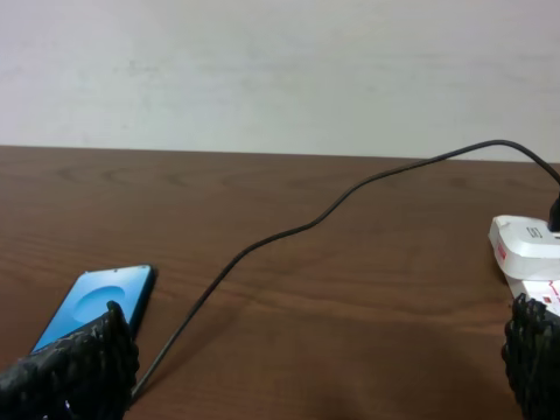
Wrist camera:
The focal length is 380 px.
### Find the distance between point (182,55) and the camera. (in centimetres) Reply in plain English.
Relative to the camera, point (182,55) sits at a depth of 60.1 centimetres.

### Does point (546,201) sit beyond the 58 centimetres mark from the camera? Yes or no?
No

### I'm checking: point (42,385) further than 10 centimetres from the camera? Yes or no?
No

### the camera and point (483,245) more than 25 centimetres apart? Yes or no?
Yes

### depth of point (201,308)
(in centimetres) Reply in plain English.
The camera sees point (201,308) at a depth of 34.9 centimetres.

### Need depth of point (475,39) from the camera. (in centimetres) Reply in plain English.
The camera sees point (475,39) at a depth of 48.9 centimetres.

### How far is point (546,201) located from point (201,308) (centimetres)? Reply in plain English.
Measured in 3D, the distance from point (546,201) to point (201,308) is 41.6 centimetres.

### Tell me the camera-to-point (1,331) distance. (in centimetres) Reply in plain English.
The depth of point (1,331) is 35.5 centimetres.

